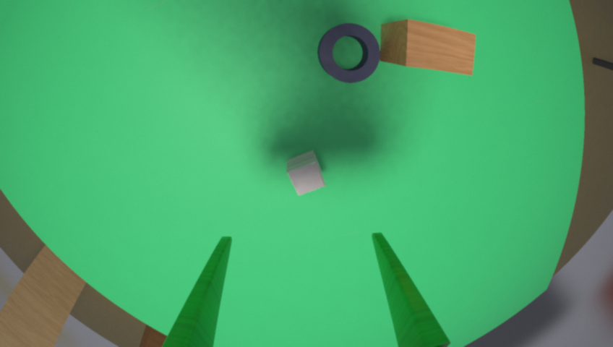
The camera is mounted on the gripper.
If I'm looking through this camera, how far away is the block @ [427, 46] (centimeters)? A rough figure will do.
16 cm
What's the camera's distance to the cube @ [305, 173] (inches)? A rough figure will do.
9 in
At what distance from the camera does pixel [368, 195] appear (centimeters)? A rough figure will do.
29 cm
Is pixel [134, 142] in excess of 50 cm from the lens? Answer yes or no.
no
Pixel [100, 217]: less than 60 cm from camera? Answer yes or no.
yes
